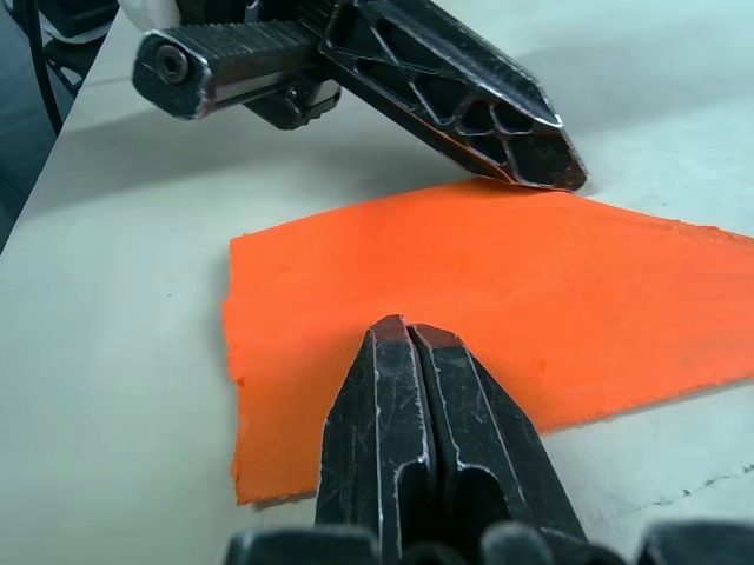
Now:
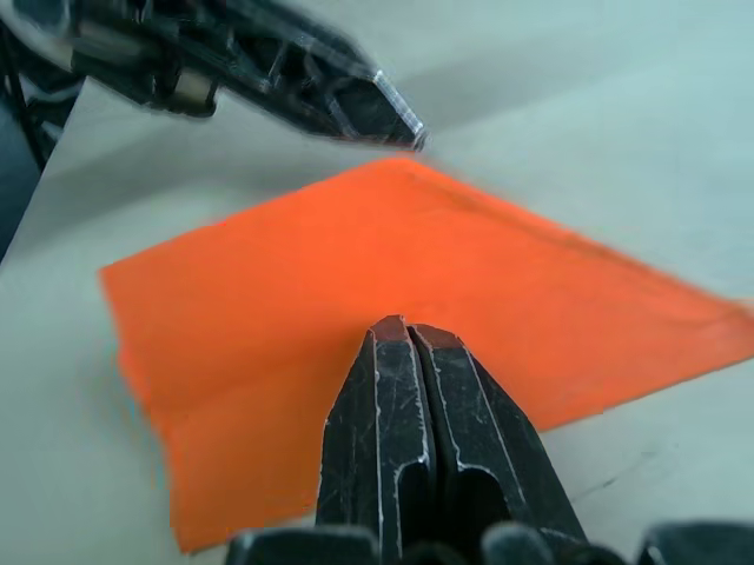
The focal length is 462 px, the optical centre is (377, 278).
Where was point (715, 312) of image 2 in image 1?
out of view
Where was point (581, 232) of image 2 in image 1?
moved
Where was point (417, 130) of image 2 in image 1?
moved
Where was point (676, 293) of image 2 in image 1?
out of view
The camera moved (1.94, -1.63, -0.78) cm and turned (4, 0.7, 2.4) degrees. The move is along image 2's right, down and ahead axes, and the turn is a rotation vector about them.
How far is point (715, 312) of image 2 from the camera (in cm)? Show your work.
In image 1: out of view, so can't triangulate
Depth by eye ≈ 9.9 cm
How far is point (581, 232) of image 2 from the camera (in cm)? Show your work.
In image 1: it moved, so can't triangulate
Depth by eye ≈ 12.0 cm
